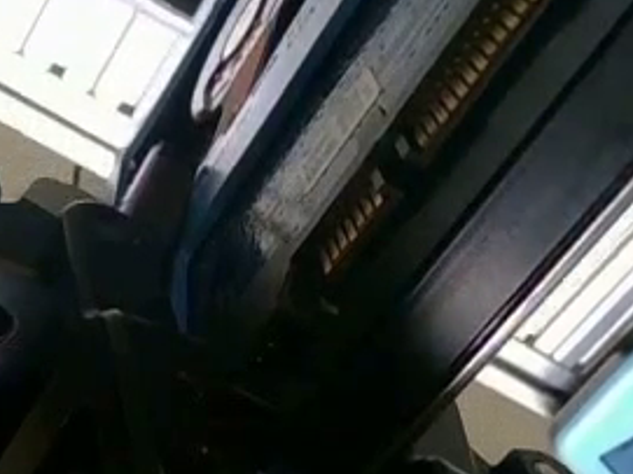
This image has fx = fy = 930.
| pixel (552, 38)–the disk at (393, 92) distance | 0.018 metres |
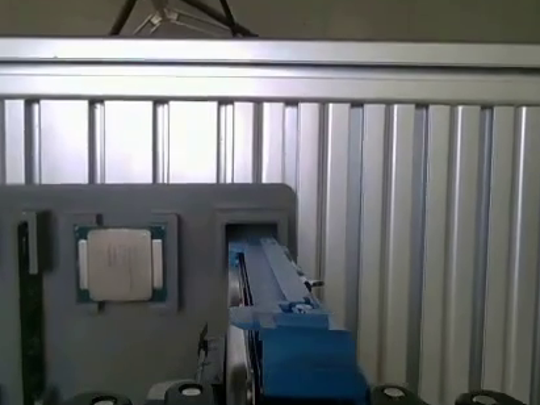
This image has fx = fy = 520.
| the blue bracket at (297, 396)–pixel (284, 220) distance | 0.196 metres |
